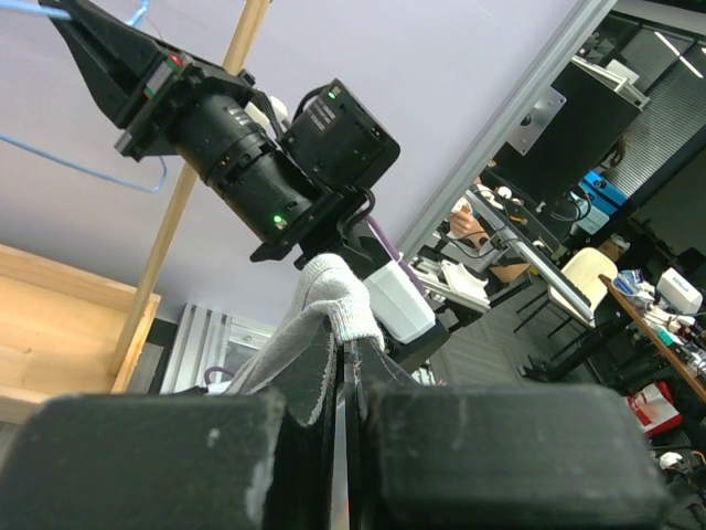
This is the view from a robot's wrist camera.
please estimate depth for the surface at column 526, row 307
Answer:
146.2 in
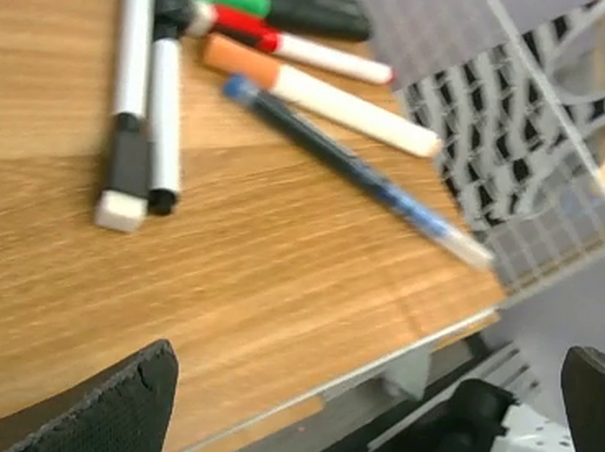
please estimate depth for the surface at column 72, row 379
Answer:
7.0 in
